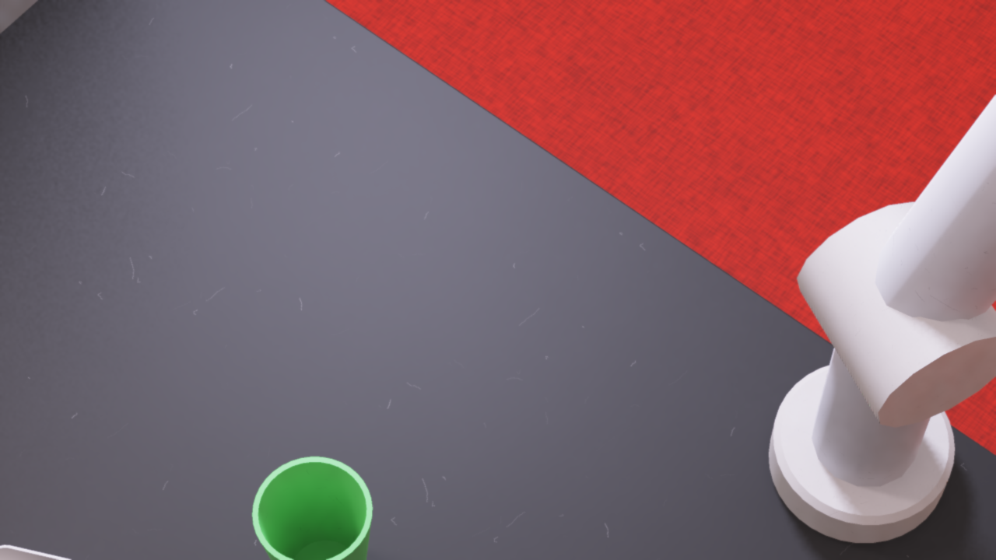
Which is at less depth: point (296, 523) or point (912, 195)?

Point (296, 523).

Please tell me the depth of point (270, 554) as seen from the camera.

121 centimetres.

Determine whether point (815, 474) is located at a distance greater than 90 centimetres from the camera. Answer yes or no.

Yes.

I want to know how far point (401, 36) is from the camera.

233 centimetres.

